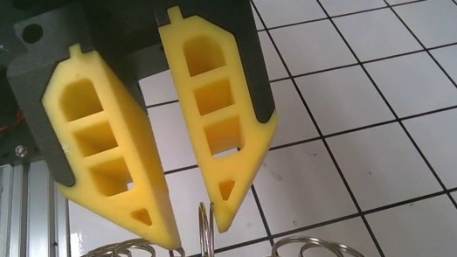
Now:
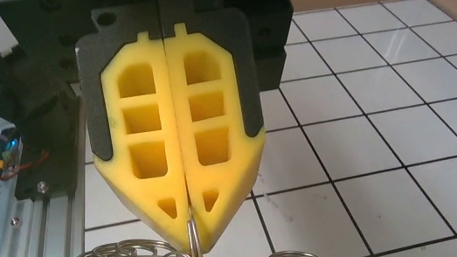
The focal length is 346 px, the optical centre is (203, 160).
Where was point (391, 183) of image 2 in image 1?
[383, 137]
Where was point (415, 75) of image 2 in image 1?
[416, 17]
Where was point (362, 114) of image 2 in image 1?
[357, 62]
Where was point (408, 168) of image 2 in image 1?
[402, 121]
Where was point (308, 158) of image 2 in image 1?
[298, 113]
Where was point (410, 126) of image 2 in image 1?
[407, 75]
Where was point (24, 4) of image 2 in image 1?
moved
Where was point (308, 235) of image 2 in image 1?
[297, 194]
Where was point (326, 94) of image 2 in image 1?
[320, 41]
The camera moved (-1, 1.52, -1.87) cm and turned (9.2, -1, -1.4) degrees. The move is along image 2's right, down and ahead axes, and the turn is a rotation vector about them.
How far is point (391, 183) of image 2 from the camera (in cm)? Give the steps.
Match in image 1: (383, 137)
Lens distortion: small
Corrected for the turn = (383, 137) rotated by (-9.2, 1, 1.4) degrees = (391, 197)
Disparity in y = 197 - 183 = 14 px
Pixels from centre = 197 - 160 = 37 px
Depth = (focal length × move down - pixels from centre × move ahead) / disparity = (346 × 1.52 - 37 × (-1.87)) / 14 = (525.92 - (-69.19)) / 14 = 595.11 / 14 = 42.5 cm
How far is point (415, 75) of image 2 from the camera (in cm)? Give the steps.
Match in image 1: (416, 17)
Lens distortion: small
Corrected for the turn = (416, 17) rotated by (-9.2, 1, 1.4) degrees = (416, 82)
Disparity in y = 82 - 75 = 7 px, too small to triangulate
Estimated depth ≈ 55.2 cm
